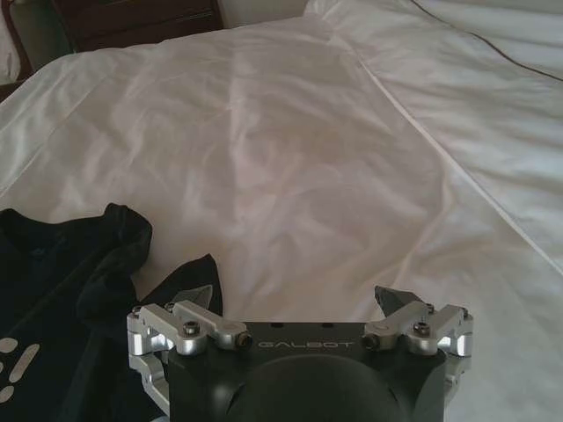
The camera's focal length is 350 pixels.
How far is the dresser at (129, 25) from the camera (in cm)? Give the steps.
True span ≈ 114.6 cm
Edges: (63, 25), (222, 25)
Apparent span = 222 - 63 = 159 px
Depth = focal length * true span / apparent span = 350 * 114.6 / 159 = 252.3 cm
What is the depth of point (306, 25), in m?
1.12
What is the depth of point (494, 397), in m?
0.24
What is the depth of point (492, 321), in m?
0.27
